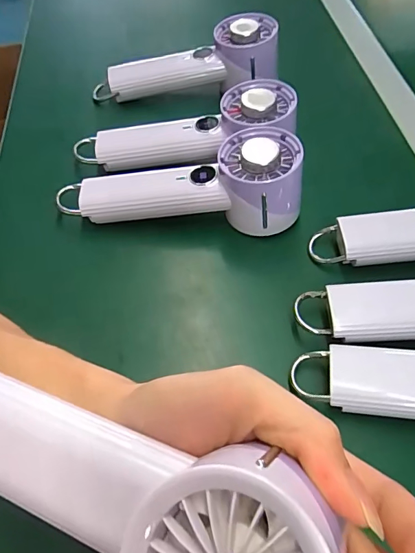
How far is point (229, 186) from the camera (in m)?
0.320
